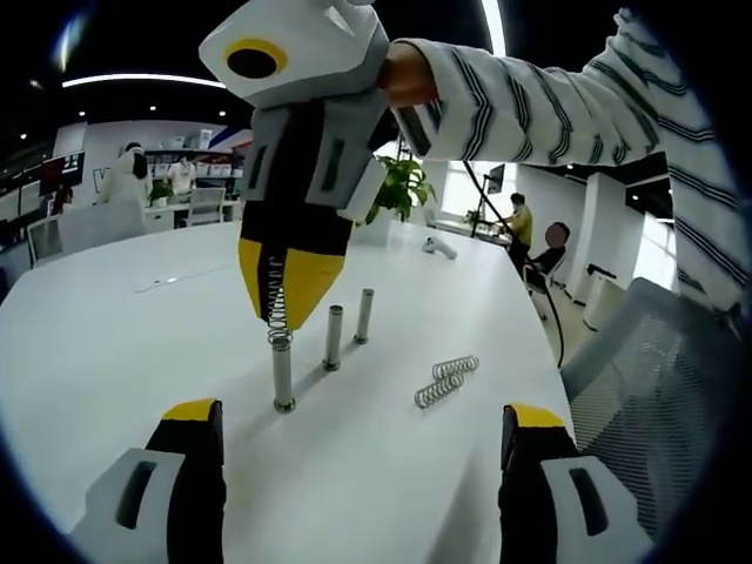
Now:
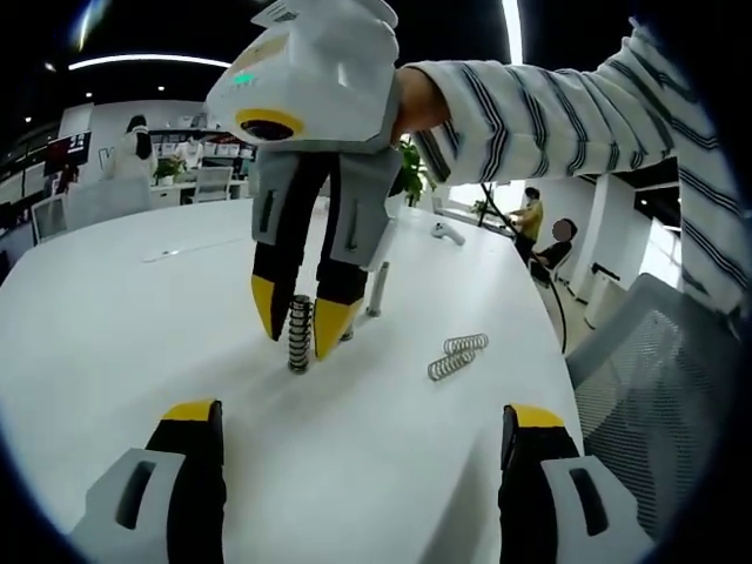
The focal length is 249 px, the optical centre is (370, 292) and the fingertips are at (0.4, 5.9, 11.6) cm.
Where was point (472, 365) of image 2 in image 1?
[462, 389]
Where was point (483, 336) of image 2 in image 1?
[473, 358]
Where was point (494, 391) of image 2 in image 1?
[485, 413]
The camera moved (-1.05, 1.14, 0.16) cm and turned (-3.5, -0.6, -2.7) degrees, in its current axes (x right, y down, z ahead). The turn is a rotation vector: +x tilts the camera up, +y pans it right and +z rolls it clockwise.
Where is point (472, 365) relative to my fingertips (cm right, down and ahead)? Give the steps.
Same point in image 1: (462, 389)
Lens distortion: small
Without the rotation = (462, 389) rotated by (3.5, 0.6, 2.7) degrees = (459, 376)
Parallax in x = 459 - 472 = -13 px
Pixels from centre = 459 - 370 = 89 px
Depth = (focal length × move right - pixels from centre × move ahead) / parallax = (249 × (-1.05) - 89 × 0.16) / (-13) = (-261.45 - 14.24) / (-13) = -275.69 / (-13) = 21.2 cm
Right of the camera ≈ 9.6 cm
Down from the camera ≈ 6.9 cm
From the fingertips = (right, down, depth) - fingertips = (9.6, 6.9, 21.2) - (0.4, 5.9, 11.6) = (9.2, 1.0, 9.6) cm
If I closed now, would that point be between the fingertips? no
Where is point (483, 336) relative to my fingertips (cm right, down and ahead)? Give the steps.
Same point in image 1: (473, 358)
Lens distortion: too large to triangulate
Depth by eye ≈ 24.7 cm
Right of the camera ≈ 12.3 cm
Down from the camera ≈ 4.8 cm
From the fingertips = (right, down, depth) - fingertips = (12.3, 4.8, 24.7) - (0.4, 5.9, 11.6) = (11.9, -1.1, 13.1) cm
If I closed now, would that point be between the fingertips? no
